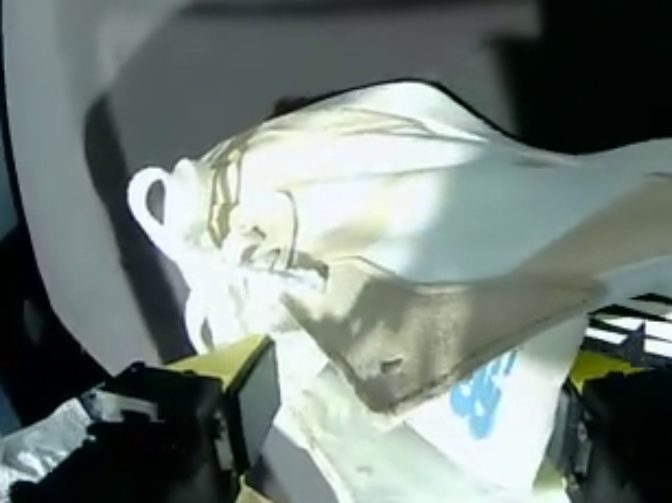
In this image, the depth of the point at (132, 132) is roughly 32cm.
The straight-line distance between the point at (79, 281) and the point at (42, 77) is 26cm.
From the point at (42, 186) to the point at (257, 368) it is 62cm.
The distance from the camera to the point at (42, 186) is 56cm.
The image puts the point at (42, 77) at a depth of 45cm.
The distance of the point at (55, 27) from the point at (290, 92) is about 37cm.
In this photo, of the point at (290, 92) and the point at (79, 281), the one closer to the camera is the point at (290, 92).
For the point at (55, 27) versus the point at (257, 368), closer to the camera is the point at (257, 368).
